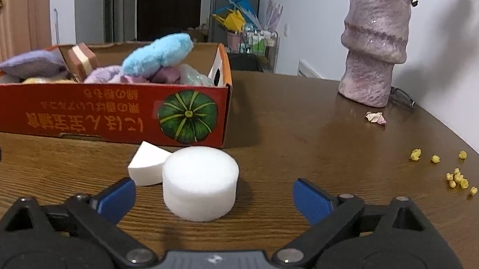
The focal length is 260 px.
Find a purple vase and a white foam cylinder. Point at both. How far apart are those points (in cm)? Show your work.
Purple vase: at (375, 35), depth ≈ 36.7 cm
White foam cylinder: at (201, 176), depth ≈ 18.4 cm
Offset across the image ≈ 34.3 cm
Depth offset = 36.7 - 18.4 = 18.3 cm
Distance = √(offset across the image² + depth offset²) = √(34.3² + 18.3²) = 38.9 cm
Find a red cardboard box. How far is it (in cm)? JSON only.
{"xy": [158, 114], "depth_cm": 25.3}
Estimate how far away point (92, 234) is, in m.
0.063
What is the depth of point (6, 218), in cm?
6.0
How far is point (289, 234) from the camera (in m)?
0.178
